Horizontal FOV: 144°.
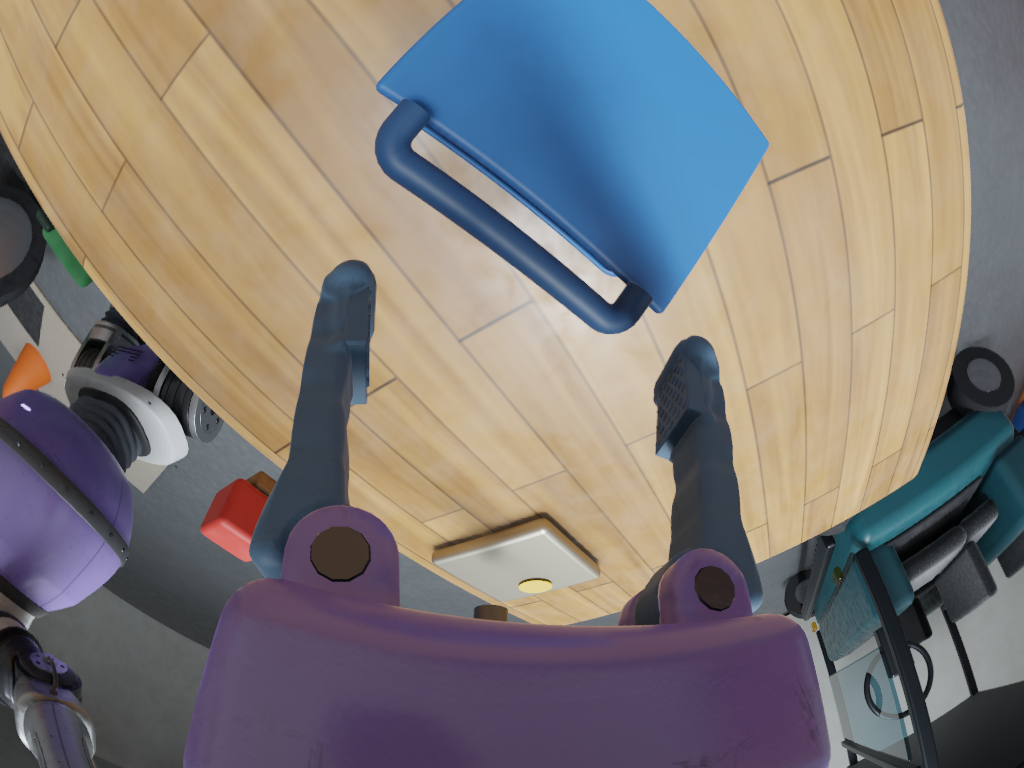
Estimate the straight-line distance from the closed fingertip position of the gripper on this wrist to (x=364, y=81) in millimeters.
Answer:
178

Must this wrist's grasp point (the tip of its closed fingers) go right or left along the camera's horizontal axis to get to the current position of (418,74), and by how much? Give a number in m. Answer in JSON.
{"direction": "left", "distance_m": 0.037}

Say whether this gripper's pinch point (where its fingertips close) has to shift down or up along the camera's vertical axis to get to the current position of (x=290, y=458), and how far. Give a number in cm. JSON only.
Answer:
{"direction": "down", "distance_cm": 3.2}

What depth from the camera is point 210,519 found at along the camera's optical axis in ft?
1.035

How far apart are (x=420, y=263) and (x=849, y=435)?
48.7 cm

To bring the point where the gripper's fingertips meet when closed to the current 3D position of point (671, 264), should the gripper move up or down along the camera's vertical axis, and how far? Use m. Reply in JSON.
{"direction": "up", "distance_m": 0.032}

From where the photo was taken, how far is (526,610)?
0.610 meters

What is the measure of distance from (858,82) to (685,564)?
32.3 cm

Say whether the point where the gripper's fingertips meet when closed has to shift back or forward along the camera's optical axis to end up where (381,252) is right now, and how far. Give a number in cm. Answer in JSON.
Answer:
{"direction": "forward", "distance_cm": 10.6}

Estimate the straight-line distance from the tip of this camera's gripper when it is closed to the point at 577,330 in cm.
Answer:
15.0

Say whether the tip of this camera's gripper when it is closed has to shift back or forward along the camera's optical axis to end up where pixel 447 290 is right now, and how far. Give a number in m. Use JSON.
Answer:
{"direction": "forward", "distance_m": 0.124}

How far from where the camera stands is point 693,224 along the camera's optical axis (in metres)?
0.152

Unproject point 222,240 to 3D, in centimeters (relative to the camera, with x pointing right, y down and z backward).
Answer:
(-20.5, -10.2, -22.5)

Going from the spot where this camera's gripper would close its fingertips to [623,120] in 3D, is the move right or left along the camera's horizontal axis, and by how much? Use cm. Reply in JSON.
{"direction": "right", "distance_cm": 3.8}

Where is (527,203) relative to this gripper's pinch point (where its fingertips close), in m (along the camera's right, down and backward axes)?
(0.002, -0.070, -0.051)

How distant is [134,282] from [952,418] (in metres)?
2.876

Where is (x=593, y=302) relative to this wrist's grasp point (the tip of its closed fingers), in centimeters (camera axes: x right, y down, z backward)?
(2.4, -1.1, -0.7)

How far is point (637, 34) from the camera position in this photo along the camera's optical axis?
117mm

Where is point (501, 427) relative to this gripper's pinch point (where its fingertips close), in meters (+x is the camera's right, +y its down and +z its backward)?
(-0.014, 0.054, -0.201)

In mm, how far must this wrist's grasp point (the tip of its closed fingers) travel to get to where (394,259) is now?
148
